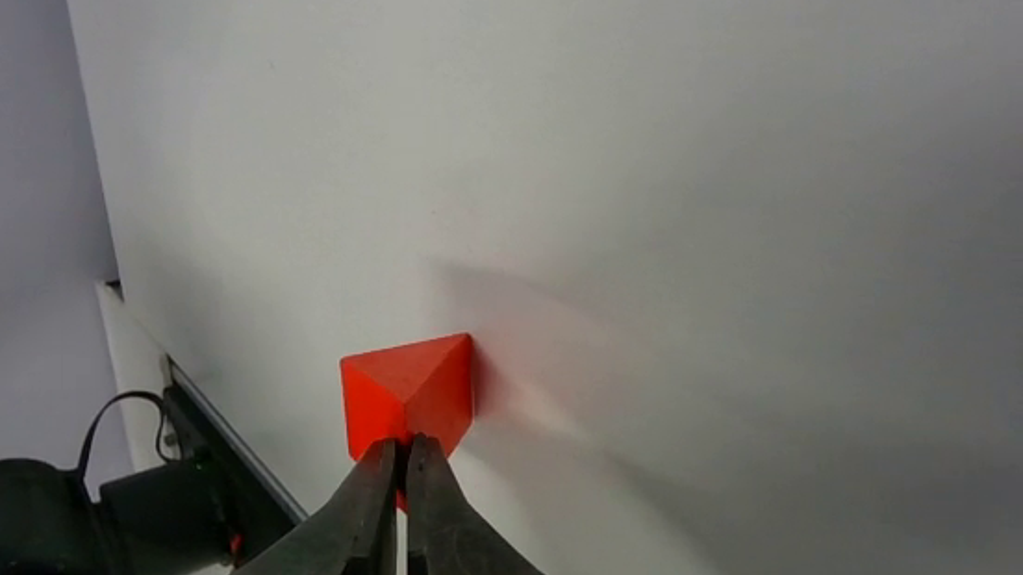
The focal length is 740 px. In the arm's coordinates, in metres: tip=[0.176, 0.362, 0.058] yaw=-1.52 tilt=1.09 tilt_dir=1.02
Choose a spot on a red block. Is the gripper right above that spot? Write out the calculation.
Red block: pixel (403, 392)
Where the gripper would land: (540, 416)
Offset right in the image ≈ -0.004 m
Offset up in the image ≈ 0.012 m
Image right, in the arm's axes = (cos(yaw), sin(yaw)) = (cos(-1.52), sin(-1.52)) = (0.051, -0.999)
Image up, in the arm's axes = (-sin(yaw), cos(yaw)) = (0.999, 0.051)
Move = offset right × image right + offset up × image up = -0.004 × (0.051, -0.999) + 0.012 × (0.999, 0.051) = (0.012, 0.005) m
Target = tip + move = (0.176, 0.362) + (0.012, 0.005) = (0.188, 0.367) m
Length of the move = √(0.012² + 0.005²) = 0.013 m
Lined up (within 0.02 m)? 0.013 < 0.02, so yes
